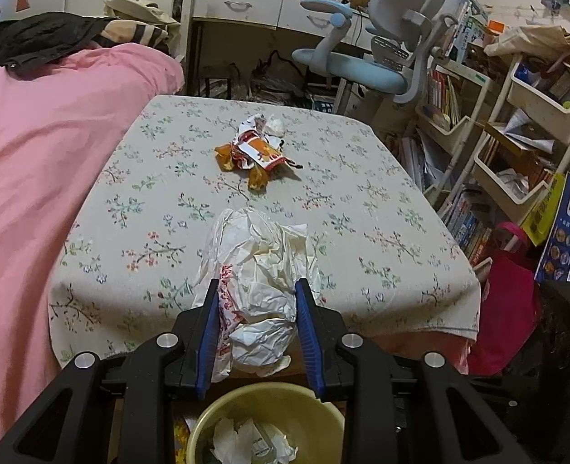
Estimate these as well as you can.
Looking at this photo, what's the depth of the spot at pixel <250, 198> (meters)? Approximately 0.334 meters.
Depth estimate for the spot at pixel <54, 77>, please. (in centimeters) About 39.2 centimeters from the camera.
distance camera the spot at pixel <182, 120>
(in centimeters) 44.9 centimeters or so.
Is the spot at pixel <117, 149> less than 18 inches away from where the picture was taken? yes
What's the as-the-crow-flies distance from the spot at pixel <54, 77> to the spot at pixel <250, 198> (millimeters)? Roughly 560 millimeters.
